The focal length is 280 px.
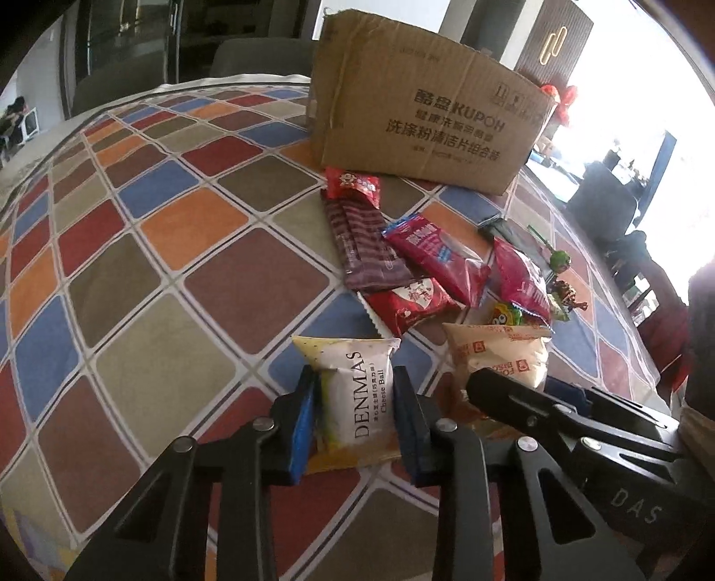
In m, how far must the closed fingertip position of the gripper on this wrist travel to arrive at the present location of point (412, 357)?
0.04

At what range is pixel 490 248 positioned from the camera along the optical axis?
0.22 meters

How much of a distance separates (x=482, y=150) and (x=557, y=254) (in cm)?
13.0

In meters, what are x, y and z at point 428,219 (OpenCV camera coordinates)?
(0.063, -0.072, 0.220)

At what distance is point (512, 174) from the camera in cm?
25.3

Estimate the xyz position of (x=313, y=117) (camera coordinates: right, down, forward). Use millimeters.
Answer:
(-41, -188, 228)

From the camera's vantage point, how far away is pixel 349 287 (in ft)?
0.52

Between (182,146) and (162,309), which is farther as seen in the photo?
(182,146)

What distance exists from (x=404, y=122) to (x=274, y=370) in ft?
0.69

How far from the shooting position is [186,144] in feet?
0.73

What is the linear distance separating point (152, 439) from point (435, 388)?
0.482 feet

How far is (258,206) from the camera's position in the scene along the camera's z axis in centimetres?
18.5

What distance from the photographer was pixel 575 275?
0.820 ft

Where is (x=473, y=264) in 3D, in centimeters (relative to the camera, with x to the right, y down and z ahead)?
(8.3, -2.7, 17.8)

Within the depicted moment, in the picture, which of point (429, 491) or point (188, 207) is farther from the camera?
point (188, 207)

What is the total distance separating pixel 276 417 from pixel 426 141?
0.24 meters

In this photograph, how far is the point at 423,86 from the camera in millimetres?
161

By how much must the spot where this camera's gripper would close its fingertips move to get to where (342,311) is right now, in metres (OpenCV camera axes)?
(-0.006, -0.031, 0.022)

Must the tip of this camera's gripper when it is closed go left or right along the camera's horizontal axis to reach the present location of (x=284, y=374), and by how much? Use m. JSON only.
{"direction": "left", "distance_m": 0.033}

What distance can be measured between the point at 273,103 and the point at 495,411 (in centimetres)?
46.3

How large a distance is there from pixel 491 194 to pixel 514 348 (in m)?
0.25

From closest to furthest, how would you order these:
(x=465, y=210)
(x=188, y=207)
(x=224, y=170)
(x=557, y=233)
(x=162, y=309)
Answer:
(x=162, y=309) → (x=188, y=207) → (x=224, y=170) → (x=465, y=210) → (x=557, y=233)

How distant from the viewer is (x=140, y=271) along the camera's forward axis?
13.4 centimetres

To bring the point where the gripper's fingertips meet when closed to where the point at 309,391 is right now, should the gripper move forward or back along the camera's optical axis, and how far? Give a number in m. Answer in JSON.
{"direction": "back", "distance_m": 0.035}

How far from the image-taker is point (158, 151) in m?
0.21

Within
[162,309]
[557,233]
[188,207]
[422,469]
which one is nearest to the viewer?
[422,469]
